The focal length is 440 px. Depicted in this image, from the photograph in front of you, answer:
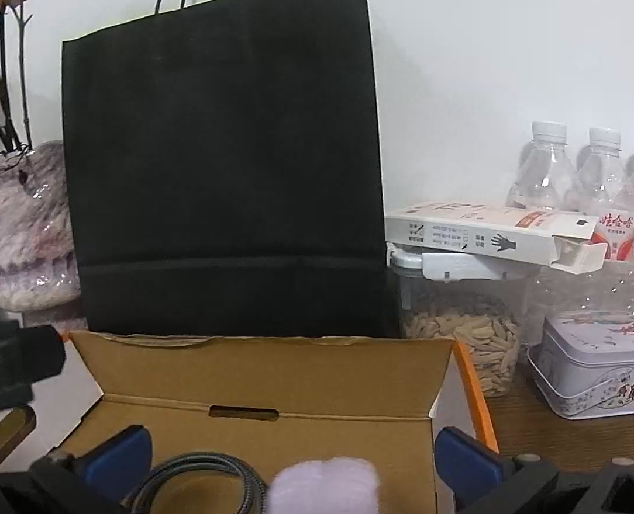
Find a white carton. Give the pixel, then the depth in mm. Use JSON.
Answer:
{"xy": [486, 232], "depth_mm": 274}

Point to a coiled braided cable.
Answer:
[206,490]

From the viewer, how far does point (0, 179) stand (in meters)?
0.300

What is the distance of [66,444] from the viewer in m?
0.285

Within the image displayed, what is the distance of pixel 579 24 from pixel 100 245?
1.596 feet

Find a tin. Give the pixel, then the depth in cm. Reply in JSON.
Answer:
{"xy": [597, 367], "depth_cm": 27.1}

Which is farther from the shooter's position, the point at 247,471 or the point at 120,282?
the point at 120,282

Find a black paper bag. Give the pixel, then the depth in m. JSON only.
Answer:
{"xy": [223, 169], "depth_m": 0.297}

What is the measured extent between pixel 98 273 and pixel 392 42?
0.327 meters

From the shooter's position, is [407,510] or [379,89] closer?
[407,510]

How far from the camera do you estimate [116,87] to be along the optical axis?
293 mm

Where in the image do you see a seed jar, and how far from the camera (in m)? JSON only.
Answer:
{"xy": [462, 315], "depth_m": 0.315}

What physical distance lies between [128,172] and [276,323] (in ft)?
0.534

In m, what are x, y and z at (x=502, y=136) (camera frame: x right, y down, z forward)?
(0.172, -0.117, 0.372)

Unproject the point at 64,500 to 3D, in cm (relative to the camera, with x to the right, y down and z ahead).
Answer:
(-4.5, 4.2, 5.8)

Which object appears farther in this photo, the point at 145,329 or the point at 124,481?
the point at 145,329

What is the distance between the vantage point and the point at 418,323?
0.320 meters

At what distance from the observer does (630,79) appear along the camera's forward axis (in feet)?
1.083

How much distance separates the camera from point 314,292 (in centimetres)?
30.6

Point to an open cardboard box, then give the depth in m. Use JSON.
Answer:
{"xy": [269, 373], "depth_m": 0.314}

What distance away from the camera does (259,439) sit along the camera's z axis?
0.298 m

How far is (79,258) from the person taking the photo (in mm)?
330

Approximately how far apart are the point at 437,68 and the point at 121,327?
36.1 centimetres
